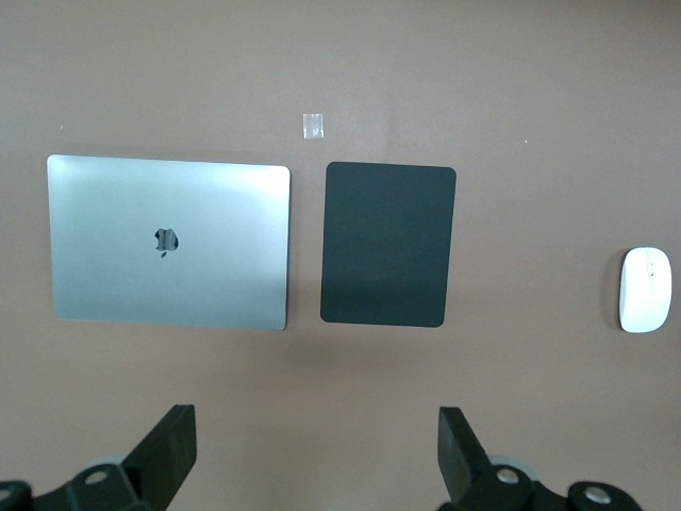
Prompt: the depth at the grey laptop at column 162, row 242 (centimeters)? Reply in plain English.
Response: In this image, the depth of the grey laptop at column 162, row 242 is roughly 52 centimeters.

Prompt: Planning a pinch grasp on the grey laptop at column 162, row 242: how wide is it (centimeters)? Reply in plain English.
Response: Measured across, the grey laptop at column 162, row 242 comes to 21 centimeters.

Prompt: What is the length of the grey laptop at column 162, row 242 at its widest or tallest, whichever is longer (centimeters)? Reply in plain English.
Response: The longest side of the grey laptop at column 162, row 242 is approximately 30 centimeters.

